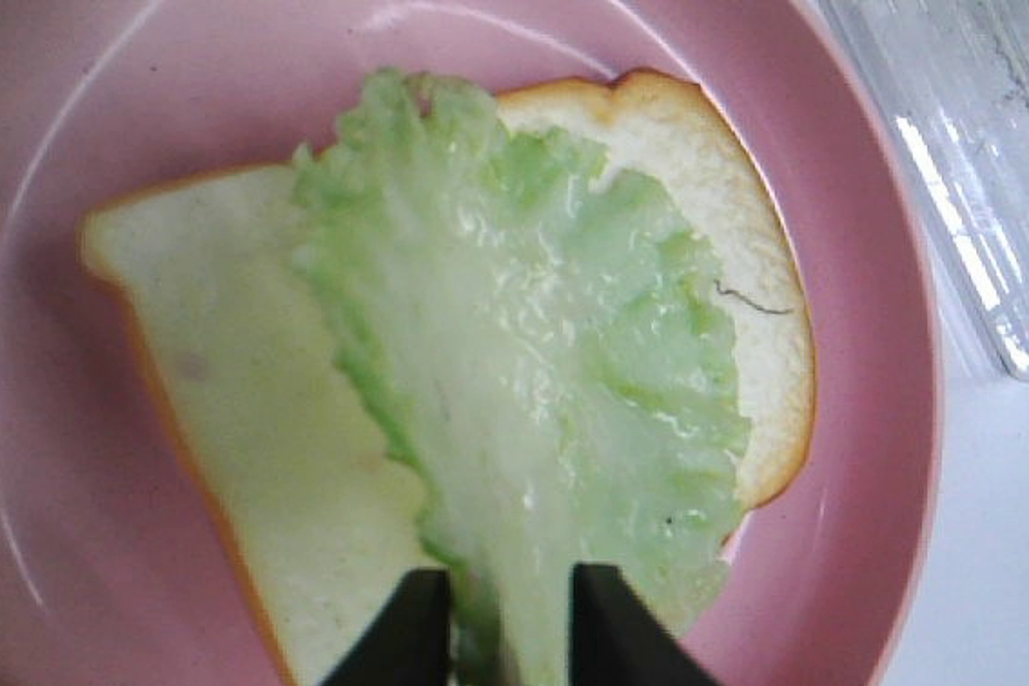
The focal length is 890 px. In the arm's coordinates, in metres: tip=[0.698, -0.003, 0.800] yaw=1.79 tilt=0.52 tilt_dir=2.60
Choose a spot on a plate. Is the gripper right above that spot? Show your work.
Plate: pixel (100, 666)
Where the gripper would land: (506, 630)
Offset right in the image ≈ -0.050 m
Offset up in the image ≈ -0.014 m
Image right, in the arm's axes = (cos(yaw), sin(yaw)) = (cos(1.79), sin(1.79)) = (-0.217, 0.976)
Image up, in the arm's axes = (-sin(yaw), cos(yaw)) = (-0.976, -0.217)
Move = offset right * image right + offset up * image up = -0.050 * (-0.217, 0.976) + (-0.014) * (-0.976, -0.217) = (0.025, -0.046) m
New position = tip + move = (0.698, -0.003) + (0.025, -0.046) = (0.723, -0.049) m
Distance to move = sqrt(0.025^2 + (-0.046)^2) = 0.052 m
Lined up (within 0.02 m)? 0.052 >= 0.02, so no
